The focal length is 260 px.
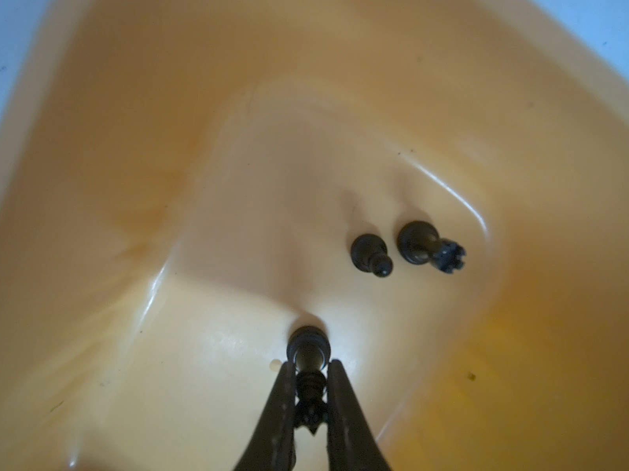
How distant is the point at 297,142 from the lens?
0.11 m

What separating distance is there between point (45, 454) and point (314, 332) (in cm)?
12.6

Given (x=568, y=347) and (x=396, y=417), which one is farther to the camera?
(x=396, y=417)

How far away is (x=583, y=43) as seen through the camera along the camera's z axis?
0.11 meters

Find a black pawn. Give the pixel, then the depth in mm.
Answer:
(370, 257), 102 mm

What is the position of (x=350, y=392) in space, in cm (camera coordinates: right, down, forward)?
(1.1, 4.3, 8.0)

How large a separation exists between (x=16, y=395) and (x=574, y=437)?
0.17 meters

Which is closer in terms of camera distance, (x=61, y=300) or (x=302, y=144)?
(x=61, y=300)

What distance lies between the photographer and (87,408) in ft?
0.41

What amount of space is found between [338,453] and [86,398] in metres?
0.12

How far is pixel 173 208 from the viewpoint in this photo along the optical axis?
10.9 centimetres

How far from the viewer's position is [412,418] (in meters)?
0.13

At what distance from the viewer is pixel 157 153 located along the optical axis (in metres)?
0.09

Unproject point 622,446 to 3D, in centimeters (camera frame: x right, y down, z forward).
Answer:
(8.4, 5.3, 7.4)

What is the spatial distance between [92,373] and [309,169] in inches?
5.07

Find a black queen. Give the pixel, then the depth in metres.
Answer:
[310, 358], 0.111 metres

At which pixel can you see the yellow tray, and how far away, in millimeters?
(67, 212), 64 millimeters

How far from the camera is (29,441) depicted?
0.10 meters

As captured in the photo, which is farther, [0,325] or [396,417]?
[396,417]

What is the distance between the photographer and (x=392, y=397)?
0.13 m
